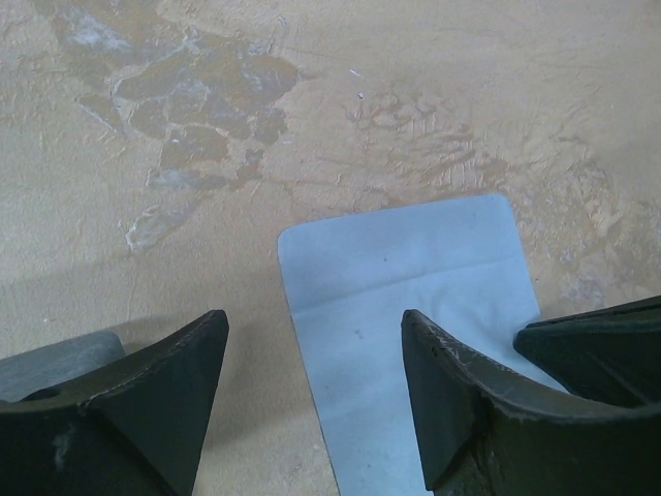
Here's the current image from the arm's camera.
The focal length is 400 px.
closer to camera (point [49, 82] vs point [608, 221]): point [49, 82]
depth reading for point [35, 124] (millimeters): 161
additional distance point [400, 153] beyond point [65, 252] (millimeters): 54
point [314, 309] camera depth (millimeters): 184
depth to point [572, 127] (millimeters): 253
